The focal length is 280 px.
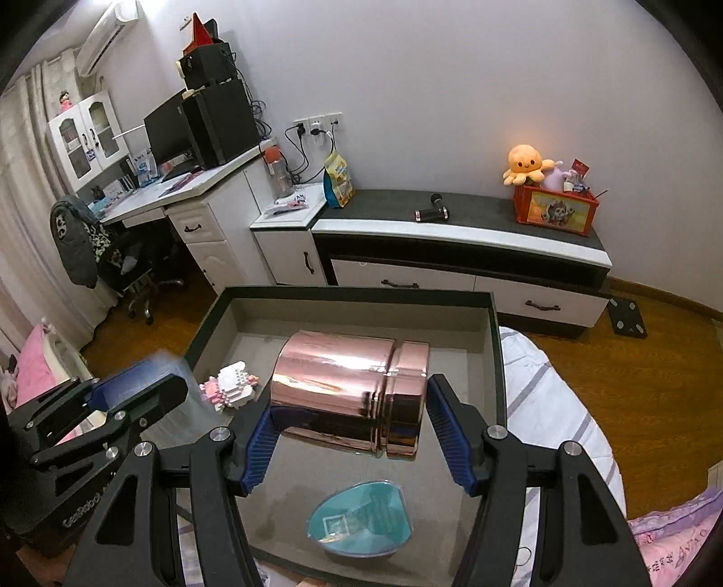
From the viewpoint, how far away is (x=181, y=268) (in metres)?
1.82

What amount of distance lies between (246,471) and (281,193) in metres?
1.37

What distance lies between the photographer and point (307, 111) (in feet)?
3.34

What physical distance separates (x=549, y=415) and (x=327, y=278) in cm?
113.3

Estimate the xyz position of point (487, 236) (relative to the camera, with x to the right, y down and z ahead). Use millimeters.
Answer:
(451, -251, 858)

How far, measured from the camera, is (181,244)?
1764 millimetres

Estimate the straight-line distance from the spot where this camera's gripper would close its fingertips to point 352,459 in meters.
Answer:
0.11

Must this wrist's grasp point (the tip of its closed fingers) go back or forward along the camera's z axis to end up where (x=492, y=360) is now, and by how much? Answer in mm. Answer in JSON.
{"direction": "forward", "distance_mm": 73}

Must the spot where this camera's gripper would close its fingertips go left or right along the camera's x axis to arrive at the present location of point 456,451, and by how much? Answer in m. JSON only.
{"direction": "right", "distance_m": 0.031}

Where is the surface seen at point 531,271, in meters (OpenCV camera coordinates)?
(0.631, -0.139, 0.856)

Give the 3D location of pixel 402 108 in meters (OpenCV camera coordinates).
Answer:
(0.188, -0.814, 0.904)

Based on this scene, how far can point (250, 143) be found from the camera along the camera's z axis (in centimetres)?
105.6

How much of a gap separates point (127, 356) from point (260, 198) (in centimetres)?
134.9

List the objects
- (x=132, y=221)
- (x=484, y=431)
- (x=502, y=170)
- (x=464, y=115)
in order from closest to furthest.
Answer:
(x=484, y=431) → (x=464, y=115) → (x=502, y=170) → (x=132, y=221)

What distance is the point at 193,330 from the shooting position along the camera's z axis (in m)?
1.39

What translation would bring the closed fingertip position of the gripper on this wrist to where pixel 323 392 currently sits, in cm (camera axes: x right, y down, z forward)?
(-1.2, -0.9, -3.9)

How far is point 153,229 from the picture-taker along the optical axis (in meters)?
1.47

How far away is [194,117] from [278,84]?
411 mm

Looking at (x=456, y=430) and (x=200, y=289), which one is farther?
(x=200, y=289)

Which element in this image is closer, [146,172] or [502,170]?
[502,170]

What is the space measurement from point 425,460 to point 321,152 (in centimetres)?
129.9

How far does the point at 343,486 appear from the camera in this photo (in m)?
0.19

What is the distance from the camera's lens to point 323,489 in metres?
0.19

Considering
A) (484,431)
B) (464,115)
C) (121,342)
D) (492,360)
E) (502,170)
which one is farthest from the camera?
(121,342)

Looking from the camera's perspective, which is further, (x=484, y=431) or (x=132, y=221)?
(x=132, y=221)

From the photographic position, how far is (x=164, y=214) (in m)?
0.99

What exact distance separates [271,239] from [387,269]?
51.6 centimetres
